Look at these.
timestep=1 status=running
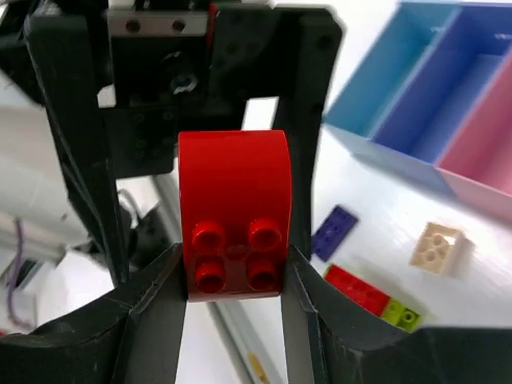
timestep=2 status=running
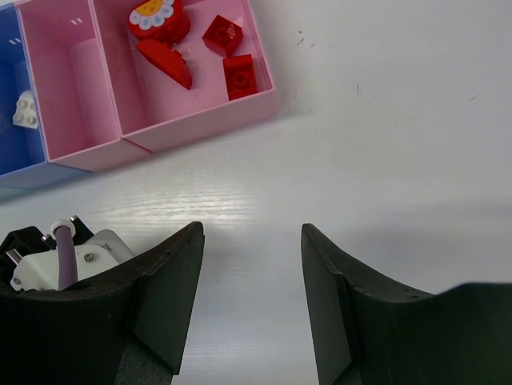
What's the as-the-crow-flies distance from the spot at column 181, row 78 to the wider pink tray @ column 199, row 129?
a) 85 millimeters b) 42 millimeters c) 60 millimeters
c
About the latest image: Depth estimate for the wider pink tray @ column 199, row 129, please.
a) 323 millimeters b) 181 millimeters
a
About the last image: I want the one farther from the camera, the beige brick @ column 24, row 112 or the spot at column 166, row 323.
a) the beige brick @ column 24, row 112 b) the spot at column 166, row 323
a
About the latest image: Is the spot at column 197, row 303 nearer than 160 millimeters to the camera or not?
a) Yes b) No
b
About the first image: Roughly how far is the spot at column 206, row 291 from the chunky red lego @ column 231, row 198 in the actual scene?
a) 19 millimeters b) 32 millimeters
b
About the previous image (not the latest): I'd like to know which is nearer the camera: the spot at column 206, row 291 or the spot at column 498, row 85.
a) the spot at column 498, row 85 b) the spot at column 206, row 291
b
